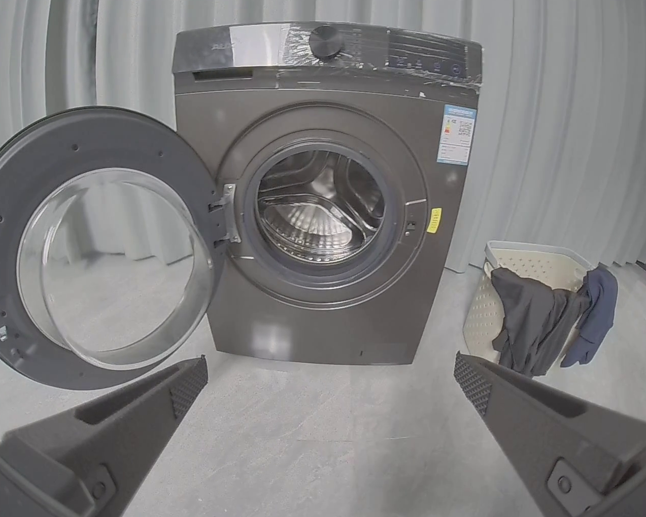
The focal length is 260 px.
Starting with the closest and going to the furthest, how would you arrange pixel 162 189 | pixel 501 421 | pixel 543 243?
pixel 501 421 < pixel 162 189 < pixel 543 243

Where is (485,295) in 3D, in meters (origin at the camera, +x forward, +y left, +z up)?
(0.722, -0.487, -0.121)

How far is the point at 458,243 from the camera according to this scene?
3.787 ft

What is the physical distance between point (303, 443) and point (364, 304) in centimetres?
36.7

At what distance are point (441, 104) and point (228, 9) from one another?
0.88 m

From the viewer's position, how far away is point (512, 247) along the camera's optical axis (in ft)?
2.46

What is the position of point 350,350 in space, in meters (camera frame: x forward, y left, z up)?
(0.719, -0.075, -0.257)

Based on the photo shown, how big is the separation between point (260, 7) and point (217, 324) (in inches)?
43.13

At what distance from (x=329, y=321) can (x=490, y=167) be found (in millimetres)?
900

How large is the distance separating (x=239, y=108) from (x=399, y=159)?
1.029 ft

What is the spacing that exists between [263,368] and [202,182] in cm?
55.9

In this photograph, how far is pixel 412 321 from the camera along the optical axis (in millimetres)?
660

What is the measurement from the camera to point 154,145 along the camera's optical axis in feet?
1.09

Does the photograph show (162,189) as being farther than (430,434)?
No

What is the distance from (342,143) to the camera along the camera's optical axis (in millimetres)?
456

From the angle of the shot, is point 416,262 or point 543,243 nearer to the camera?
point 416,262

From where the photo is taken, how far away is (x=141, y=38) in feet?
2.24

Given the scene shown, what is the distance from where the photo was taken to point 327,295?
2.049ft

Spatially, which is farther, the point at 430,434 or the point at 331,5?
the point at 331,5

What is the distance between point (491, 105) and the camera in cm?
83.0

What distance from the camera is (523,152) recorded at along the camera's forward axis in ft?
2.96

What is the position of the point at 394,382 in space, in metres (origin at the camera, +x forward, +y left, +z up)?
(0.722, -0.202, -0.361)

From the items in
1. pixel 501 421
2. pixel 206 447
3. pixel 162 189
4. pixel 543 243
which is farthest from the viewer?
pixel 543 243
